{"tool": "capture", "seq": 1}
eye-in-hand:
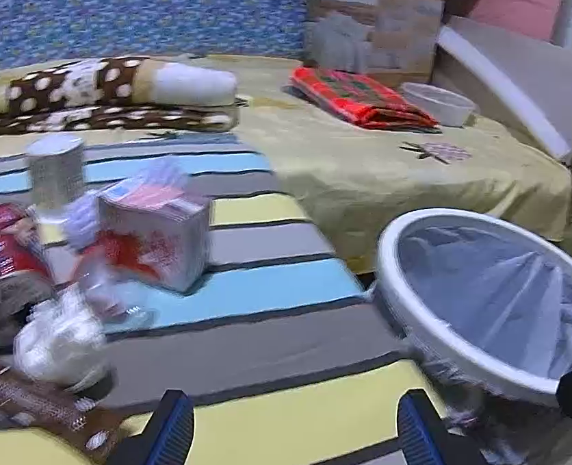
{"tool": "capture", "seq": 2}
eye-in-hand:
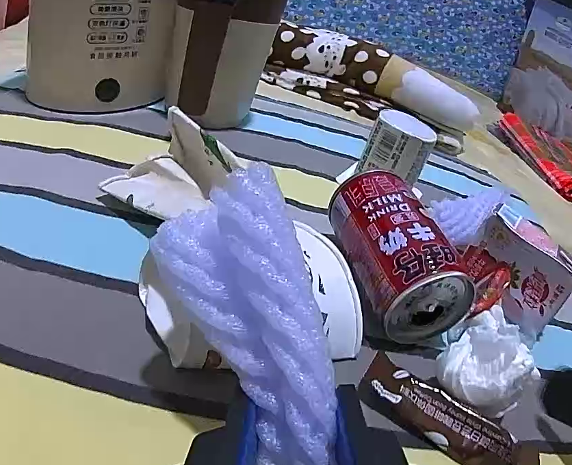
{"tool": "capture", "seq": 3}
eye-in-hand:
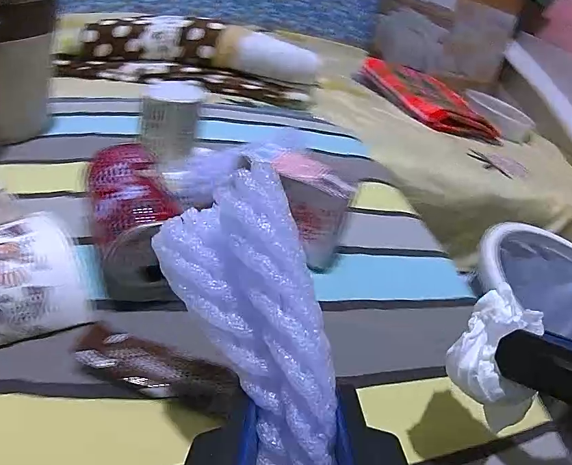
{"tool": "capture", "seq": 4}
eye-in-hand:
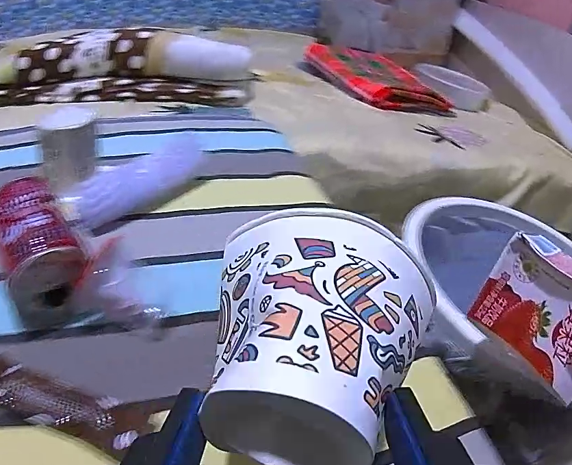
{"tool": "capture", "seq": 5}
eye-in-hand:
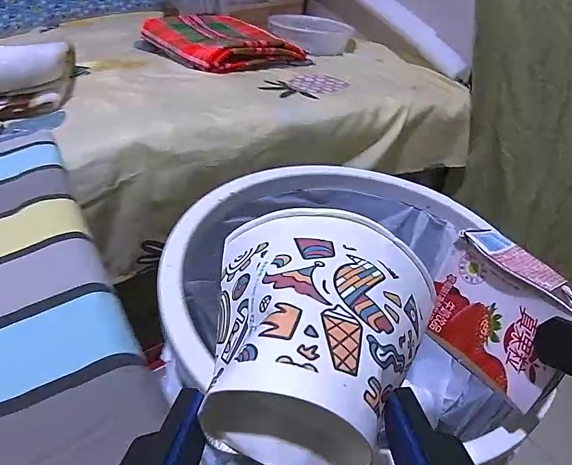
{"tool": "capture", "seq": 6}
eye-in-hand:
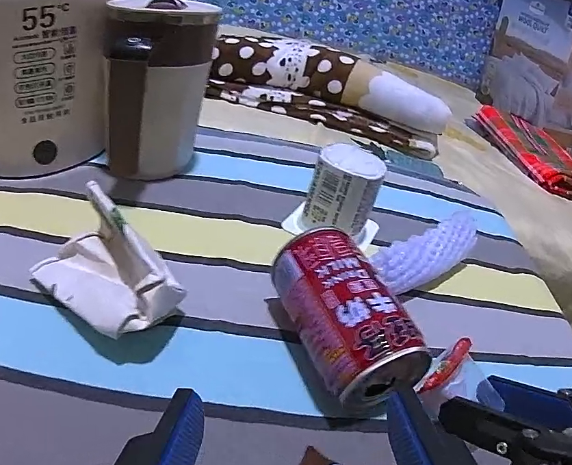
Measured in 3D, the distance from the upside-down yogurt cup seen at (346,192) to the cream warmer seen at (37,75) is two hundred thirty-nine millimetres.
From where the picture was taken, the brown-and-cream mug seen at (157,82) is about two hundred sixty-eight millimetres away.
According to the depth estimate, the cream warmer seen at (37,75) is two hundred fifty-four millimetres from the camera.
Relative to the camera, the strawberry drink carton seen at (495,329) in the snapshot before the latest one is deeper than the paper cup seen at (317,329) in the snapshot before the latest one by forty-seven millimetres.
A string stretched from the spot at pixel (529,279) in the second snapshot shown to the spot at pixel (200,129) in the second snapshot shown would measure two hundred nine millimetres.
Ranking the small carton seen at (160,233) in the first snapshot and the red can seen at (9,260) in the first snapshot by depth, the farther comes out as the small carton.
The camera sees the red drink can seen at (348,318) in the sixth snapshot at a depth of one hundred eighty millimetres.
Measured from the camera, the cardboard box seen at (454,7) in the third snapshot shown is one thousand fifty-nine millimetres away.
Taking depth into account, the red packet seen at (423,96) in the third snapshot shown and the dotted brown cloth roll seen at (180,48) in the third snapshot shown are five hundred eighty-five millimetres apart.
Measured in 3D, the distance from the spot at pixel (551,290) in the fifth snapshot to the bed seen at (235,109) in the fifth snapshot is five hundred sixty millimetres.
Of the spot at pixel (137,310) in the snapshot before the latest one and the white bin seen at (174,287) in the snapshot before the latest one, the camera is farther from the spot at pixel (137,310) in the snapshot before the latest one.
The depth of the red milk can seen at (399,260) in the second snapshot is one hundred eighty-four millimetres.
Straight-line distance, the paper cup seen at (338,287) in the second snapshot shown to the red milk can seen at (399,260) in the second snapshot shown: thirty-two millimetres.
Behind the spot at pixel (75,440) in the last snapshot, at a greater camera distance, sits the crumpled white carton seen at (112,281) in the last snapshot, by fifty-two millimetres.
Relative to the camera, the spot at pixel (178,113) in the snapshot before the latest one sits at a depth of five hundred ninety-four millimetres.
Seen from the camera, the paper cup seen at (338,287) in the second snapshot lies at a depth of one hundred seventy-eight millimetres.
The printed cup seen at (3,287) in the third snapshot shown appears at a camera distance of one hundred fifty-six millimetres.
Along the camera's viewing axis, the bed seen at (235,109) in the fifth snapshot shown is six hundred twenty-eight millimetres out.
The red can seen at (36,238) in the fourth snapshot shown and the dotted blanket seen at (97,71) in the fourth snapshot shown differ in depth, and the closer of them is the red can.
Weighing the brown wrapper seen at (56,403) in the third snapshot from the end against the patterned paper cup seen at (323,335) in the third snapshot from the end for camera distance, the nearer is the patterned paper cup.
